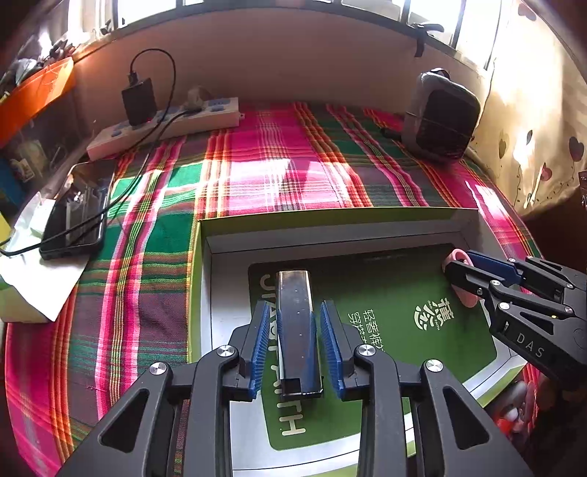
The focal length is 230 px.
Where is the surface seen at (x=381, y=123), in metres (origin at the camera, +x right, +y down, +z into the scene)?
(0.160, -0.228, 0.341)

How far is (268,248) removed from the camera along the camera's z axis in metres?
0.16

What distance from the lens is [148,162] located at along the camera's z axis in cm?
22.1

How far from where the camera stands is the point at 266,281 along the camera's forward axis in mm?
145

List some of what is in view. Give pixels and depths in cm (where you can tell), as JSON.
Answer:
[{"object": "phone", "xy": [73, 217]}, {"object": "dark rectangular bar", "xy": [294, 323], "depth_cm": 11.9}, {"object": "shallow box", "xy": [330, 217], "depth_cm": 14.3}, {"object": "white power strip", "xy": [208, 120], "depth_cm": 25.7}]

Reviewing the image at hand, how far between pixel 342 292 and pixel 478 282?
0.10 meters

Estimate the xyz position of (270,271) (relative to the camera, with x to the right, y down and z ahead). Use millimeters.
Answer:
(-15, 15, 149)

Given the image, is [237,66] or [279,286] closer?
[279,286]

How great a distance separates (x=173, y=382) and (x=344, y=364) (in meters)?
0.06

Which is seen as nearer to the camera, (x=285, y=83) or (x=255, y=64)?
(x=255, y=64)

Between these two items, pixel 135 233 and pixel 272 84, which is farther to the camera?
pixel 272 84

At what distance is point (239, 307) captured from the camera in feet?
0.43

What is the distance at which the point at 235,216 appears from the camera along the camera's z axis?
0.428 ft

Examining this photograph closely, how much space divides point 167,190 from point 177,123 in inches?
5.28

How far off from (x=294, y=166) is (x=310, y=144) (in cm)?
6.1

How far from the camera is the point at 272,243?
15.3cm

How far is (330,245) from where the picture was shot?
0.16m

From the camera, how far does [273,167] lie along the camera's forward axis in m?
0.22
